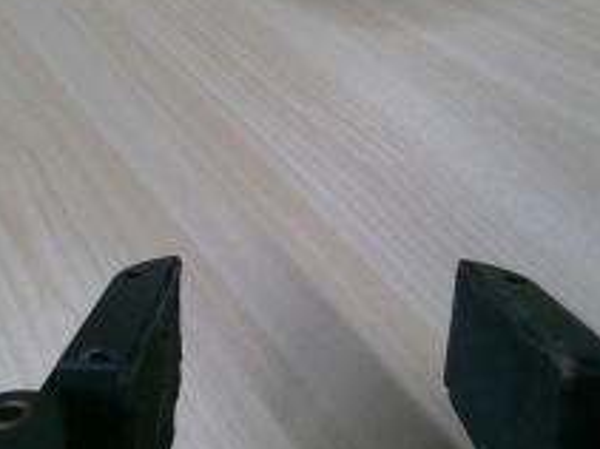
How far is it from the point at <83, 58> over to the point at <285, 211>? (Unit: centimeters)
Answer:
~9.8 cm
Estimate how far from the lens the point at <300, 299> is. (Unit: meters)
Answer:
It's roughly 0.142 m from the lens.
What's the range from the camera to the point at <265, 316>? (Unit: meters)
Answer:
The camera is 0.142 m from the point at <265, 316>.
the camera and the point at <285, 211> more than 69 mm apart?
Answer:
yes
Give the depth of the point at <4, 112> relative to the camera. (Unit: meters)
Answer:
Around 0.202 m.
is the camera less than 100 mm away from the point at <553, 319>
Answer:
yes
